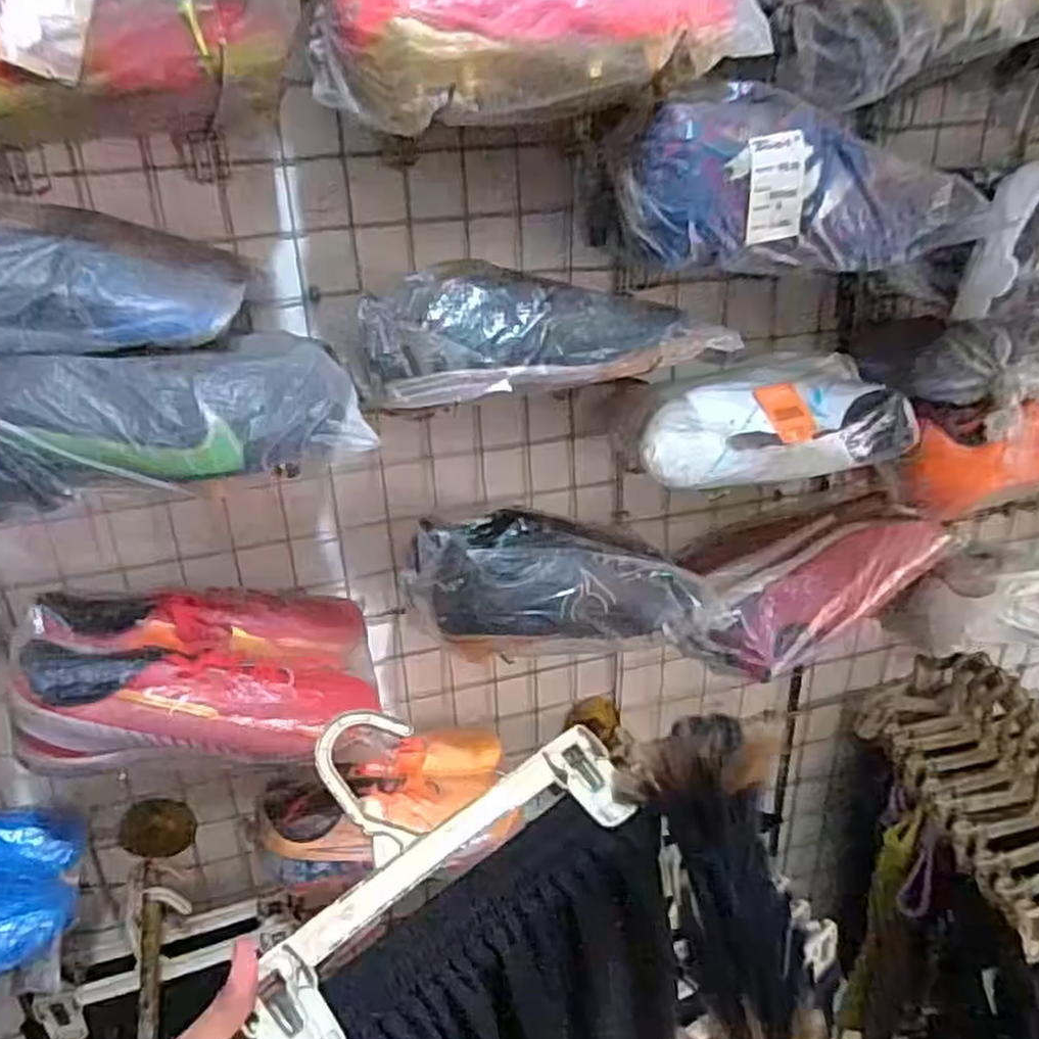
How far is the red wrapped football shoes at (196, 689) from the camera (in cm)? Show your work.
Edges: (11, 682), (372, 672)
Actual size parallel to the image plane: about 29.1 cm
Size in pixels = sqrt((372 - 11)^2 + (682 - 672)^2) = 361 px
Focal length: about 780 px
Distance = focal length * actual size / size in pixels = 780 * 29.1 / 361 = 62.9 cm
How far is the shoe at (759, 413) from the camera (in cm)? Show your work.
Edges: (635, 455), (911, 404)
Actual size parallel to the image plane: about 23.9 cm
Size in pixels = sqrt((911 - 635)^2 + (455 - 404)^2) = 281 px
Distance = focal length * actual size / size in pixels = 780 * 23.9 / 281 = 66.3 cm
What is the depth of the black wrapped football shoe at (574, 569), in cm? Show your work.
Edges: (404, 577), (705, 589)
Actual size parallel to the image plane: about 26.6 cm
Size in pixels = sqrt((705 - 404)^2 + (589 - 577)^2) = 301 px
Distance = focal length * actual size / size in pixels = 780 * 26.6 / 301 = 68.9 cm
